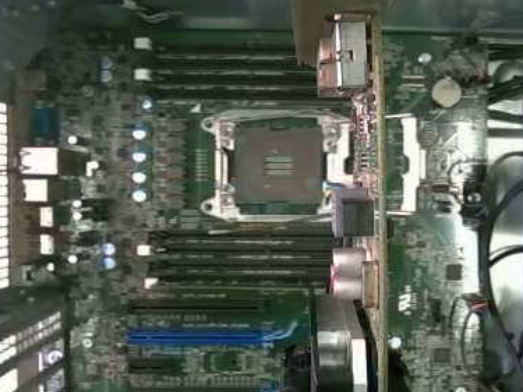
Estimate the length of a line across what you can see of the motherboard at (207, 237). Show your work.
True size ≈ 29.8 cm
Edge pixels: (24, 236), (473, 240)
Apparent size = √((473 - 24)² + (240 - 236)²) = 449 px
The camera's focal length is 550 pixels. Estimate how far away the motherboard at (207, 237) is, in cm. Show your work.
Depth = focal length · true size / apparent size = 550 · 29.8 / 449 = 36.5 cm
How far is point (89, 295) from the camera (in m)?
0.372
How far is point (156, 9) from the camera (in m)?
0.332
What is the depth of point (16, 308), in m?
0.317
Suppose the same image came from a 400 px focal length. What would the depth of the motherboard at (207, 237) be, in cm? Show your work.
Depth = focal length · true size / apparent size = 400 · 29.8 / 449 = 26.5 cm
